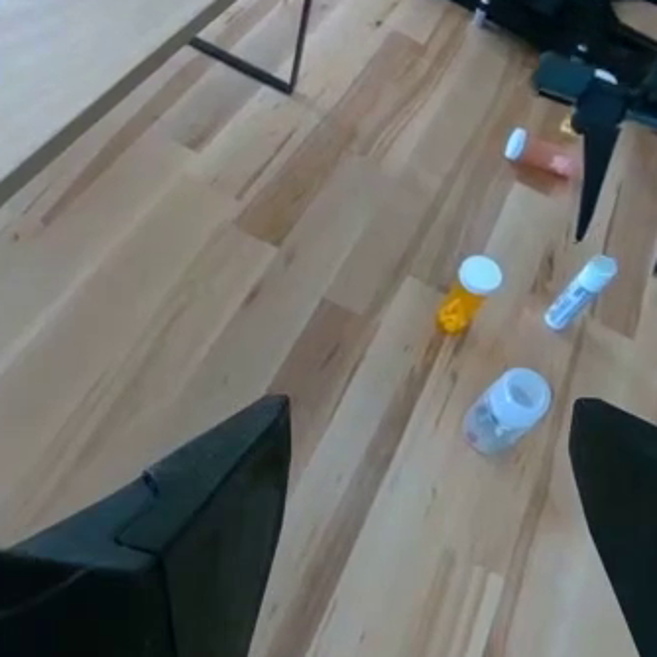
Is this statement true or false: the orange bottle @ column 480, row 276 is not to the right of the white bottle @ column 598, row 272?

true

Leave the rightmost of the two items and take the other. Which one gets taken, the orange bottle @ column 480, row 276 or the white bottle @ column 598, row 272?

the orange bottle

